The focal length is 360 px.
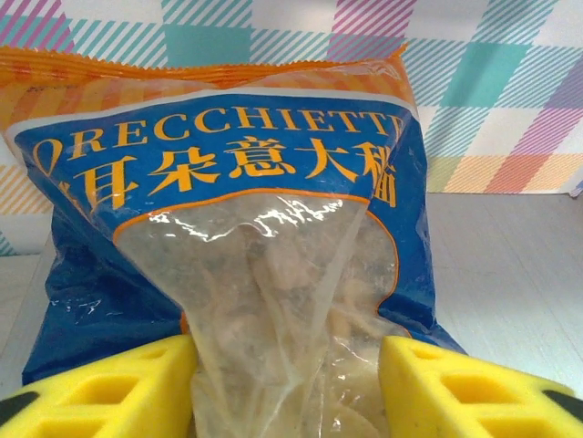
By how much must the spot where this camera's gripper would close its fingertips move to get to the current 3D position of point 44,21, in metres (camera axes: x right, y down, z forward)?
(-0.229, -0.223, 0.242)

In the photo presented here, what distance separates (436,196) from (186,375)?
63.2 cm

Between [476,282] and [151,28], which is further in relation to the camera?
[476,282]

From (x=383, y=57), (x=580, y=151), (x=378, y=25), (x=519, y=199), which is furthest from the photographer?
(x=519, y=199)

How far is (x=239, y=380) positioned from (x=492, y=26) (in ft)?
1.613

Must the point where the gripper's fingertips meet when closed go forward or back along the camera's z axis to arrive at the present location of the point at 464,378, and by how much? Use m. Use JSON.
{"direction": "back", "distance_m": 0.023}

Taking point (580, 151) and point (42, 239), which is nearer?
point (42, 239)

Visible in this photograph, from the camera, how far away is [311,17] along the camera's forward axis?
37.2cm

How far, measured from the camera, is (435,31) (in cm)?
40.6

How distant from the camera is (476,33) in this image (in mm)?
416

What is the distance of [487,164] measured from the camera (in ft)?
1.960

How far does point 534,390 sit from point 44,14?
440 millimetres

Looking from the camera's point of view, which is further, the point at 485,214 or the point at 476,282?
the point at 485,214

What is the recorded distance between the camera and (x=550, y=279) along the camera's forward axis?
2.108 ft

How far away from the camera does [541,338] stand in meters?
0.559

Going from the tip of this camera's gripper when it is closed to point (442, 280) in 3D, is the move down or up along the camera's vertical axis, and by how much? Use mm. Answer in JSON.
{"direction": "down", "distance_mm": 57}

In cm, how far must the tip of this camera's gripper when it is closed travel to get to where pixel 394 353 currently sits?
2.7

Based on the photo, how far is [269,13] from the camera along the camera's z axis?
1.189 feet

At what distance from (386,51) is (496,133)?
25.4 cm

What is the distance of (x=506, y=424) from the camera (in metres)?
0.057

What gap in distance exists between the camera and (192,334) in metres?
0.085

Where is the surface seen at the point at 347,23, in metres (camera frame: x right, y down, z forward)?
(0.066, -0.212, 0.382)

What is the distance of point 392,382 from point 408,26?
1.367 feet

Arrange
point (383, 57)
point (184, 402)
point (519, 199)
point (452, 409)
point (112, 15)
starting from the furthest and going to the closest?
point (519, 199)
point (383, 57)
point (112, 15)
point (184, 402)
point (452, 409)

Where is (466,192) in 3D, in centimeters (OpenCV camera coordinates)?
(32.8, -5.1, 64.5)

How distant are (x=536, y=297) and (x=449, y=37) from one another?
1.528 ft

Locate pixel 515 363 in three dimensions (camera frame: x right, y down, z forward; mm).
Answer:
(304, 190, 470)
